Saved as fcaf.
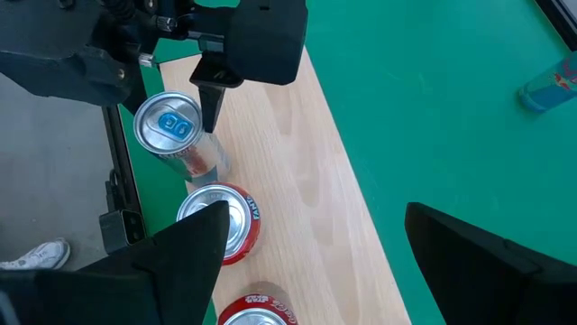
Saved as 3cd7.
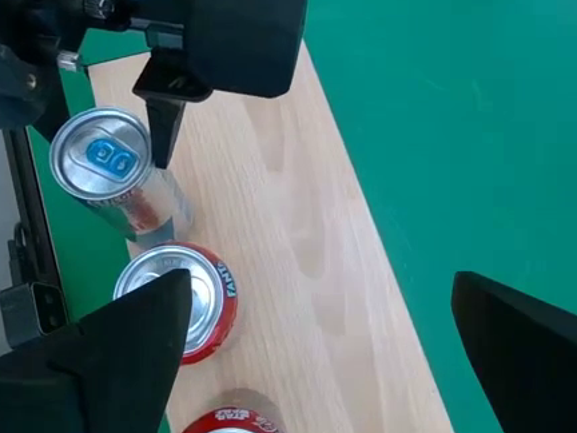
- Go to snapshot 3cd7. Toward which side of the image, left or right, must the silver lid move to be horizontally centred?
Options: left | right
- right
